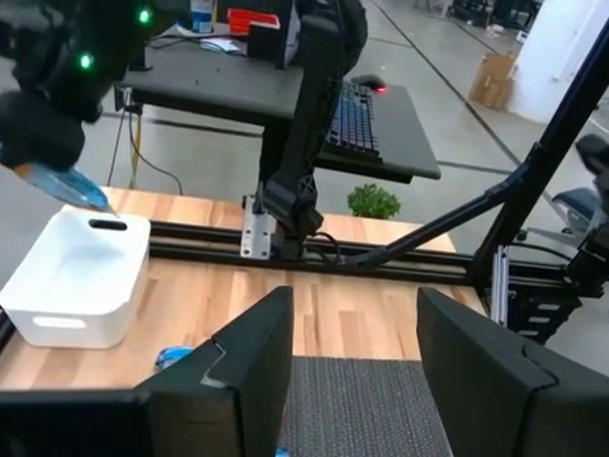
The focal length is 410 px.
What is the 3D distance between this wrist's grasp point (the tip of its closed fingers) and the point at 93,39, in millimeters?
318

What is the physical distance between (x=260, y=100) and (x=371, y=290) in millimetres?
482

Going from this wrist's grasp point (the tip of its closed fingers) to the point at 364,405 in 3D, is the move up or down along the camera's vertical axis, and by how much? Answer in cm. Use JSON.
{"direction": "down", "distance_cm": 21.7}

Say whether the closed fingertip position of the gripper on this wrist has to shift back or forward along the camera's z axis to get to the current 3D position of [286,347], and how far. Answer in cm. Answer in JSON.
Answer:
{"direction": "back", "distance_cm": 1.7}

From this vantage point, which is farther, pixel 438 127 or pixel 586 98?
pixel 438 127

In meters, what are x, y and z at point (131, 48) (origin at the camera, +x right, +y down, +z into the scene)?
(-0.139, -0.145, 0.335)

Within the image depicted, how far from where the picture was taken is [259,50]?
110.8cm

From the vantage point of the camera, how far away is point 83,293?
0.604m

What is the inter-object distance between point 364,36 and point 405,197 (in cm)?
205.7

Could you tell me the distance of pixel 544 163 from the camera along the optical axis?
60.5 centimetres

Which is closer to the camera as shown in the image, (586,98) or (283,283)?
(586,98)

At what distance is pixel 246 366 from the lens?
6.5 cm

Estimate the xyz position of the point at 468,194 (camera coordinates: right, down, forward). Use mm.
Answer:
(1086, -222, 2676)

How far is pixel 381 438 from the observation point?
51.2cm

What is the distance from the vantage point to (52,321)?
504 mm

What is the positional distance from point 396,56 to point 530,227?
3.295m

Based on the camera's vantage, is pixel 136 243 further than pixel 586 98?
Yes

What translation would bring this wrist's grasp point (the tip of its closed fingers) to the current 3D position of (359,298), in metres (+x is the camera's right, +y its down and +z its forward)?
(0.080, 0.100, 0.587)

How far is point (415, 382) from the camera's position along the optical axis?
58.4cm

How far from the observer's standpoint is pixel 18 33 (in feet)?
1.009

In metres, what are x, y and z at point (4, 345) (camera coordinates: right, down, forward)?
(-0.380, 0.149, 0.527)

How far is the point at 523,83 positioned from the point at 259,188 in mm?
4007

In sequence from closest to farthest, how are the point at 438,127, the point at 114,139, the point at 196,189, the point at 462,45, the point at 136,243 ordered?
the point at 136,243 < the point at 196,189 < the point at 114,139 < the point at 438,127 < the point at 462,45

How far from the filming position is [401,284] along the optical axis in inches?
29.19

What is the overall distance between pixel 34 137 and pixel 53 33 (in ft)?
0.271

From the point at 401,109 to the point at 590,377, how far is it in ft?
4.148

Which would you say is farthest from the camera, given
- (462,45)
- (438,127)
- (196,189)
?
(462,45)
